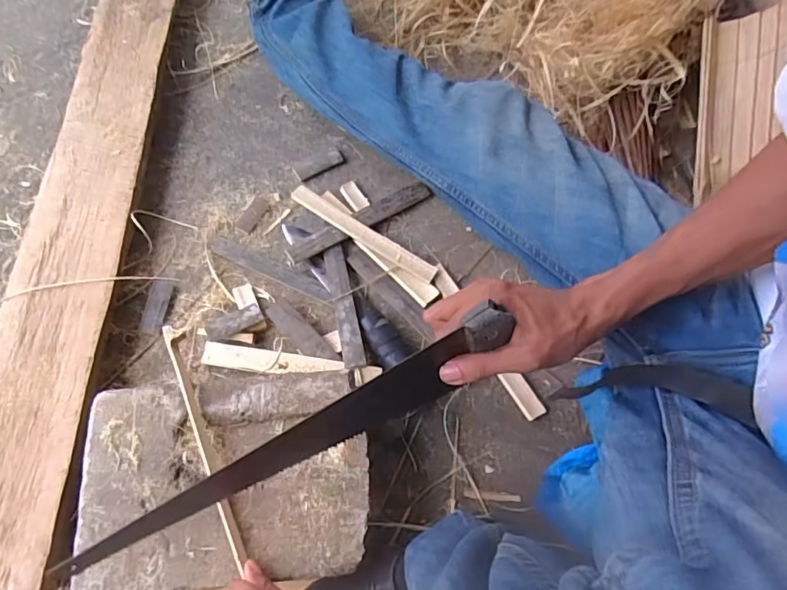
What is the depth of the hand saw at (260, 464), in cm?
38.8
